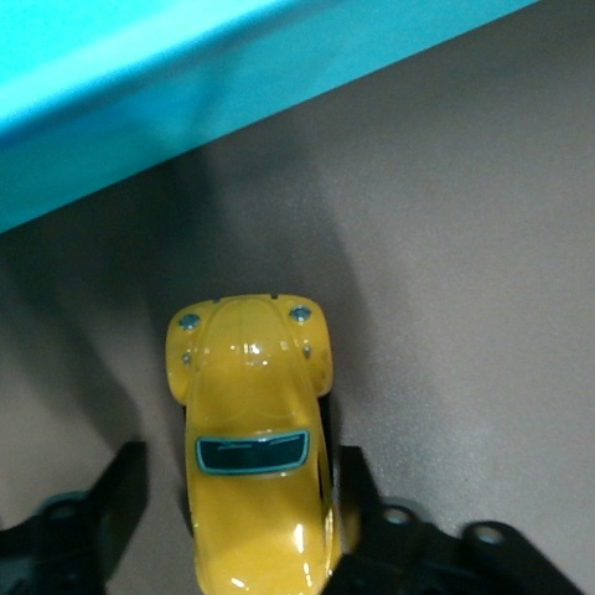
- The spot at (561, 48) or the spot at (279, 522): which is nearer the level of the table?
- The spot at (561, 48)
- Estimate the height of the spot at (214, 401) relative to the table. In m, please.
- 0.027 m
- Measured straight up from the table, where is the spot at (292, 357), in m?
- 0.022 m
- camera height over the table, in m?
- 0.149 m
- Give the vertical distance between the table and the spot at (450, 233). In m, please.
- 0.000 m
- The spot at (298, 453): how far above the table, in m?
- 0.032 m
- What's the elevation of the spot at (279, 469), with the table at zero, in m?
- 0.034 m
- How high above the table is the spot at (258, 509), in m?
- 0.036 m
